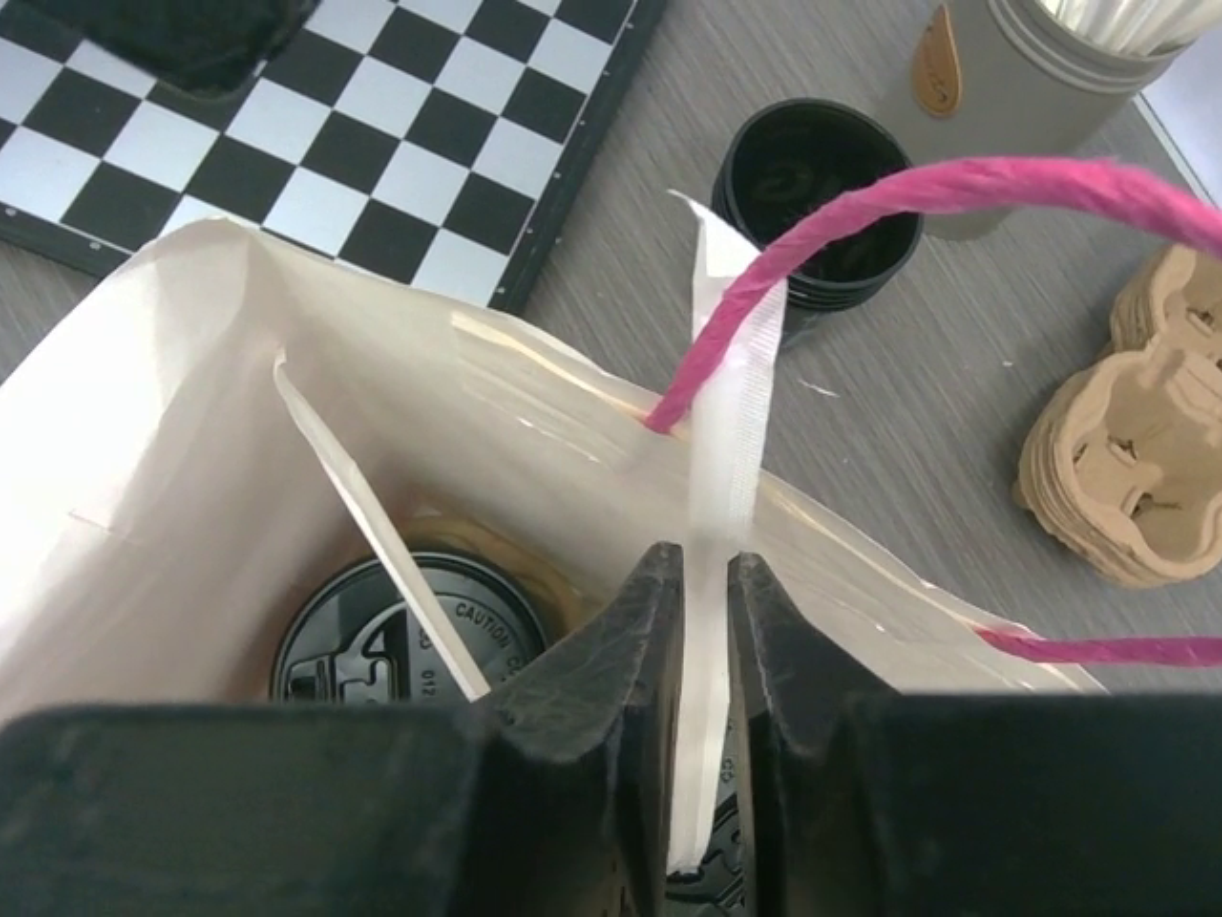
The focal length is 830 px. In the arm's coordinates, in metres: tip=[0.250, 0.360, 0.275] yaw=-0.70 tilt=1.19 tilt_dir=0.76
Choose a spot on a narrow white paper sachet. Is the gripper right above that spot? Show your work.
Narrow white paper sachet: pixel (732, 402)
Spot straight below the gripper: (702, 569)
Gap right in the image ≈ -0.004 m
Gap up in the image ≈ 0.019 m
Image right, in the arm's axes = (cos(yaw), sin(yaw)) = (cos(-0.70), sin(-0.70)) = (0.765, -0.644)
Image up, in the arm's axes = (-sin(yaw), cos(yaw)) = (0.644, 0.765)
Move = gap right * image right + gap up * image up = -0.004 * (0.765, -0.644) + 0.019 * (0.644, 0.765) = (0.009, 0.017) m
Target = tip + move = (0.250, 0.360) + (0.009, 0.017) = (0.259, 0.377) m
Distance to move = sqrt(0.009^2 + 0.017^2) = 0.019 m
Lined up (within 0.02 m)? 0.019 < 0.02, so yes
